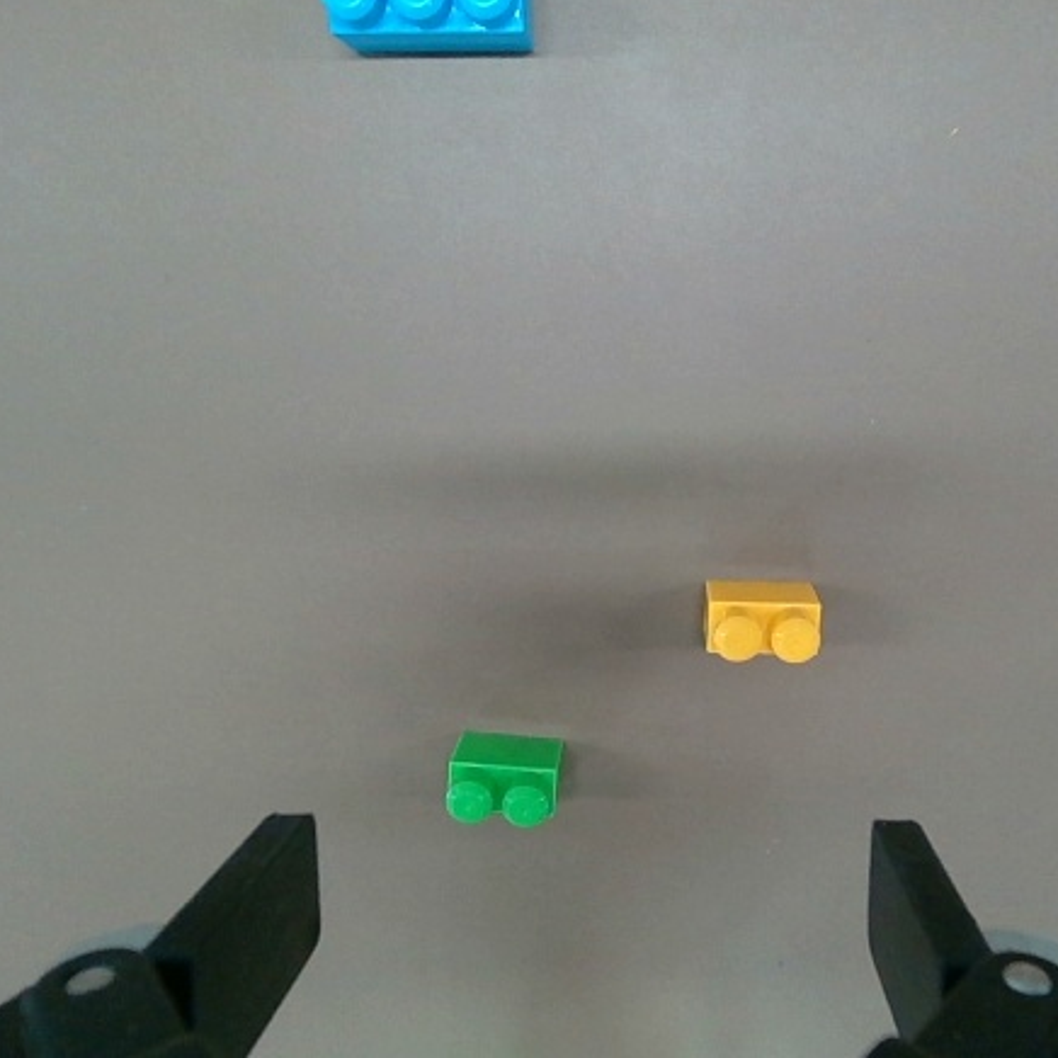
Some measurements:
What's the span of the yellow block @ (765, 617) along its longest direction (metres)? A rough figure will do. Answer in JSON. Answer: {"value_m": 0.06}
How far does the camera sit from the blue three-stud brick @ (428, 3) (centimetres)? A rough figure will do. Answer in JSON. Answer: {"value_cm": 44}
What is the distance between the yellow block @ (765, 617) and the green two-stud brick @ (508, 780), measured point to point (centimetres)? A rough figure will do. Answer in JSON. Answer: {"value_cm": 18}
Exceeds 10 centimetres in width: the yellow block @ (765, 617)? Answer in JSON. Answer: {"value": false}
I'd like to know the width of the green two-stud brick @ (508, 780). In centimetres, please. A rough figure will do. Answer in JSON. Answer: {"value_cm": 7}
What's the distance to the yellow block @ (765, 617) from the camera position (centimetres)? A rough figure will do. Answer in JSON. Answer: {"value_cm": 52}
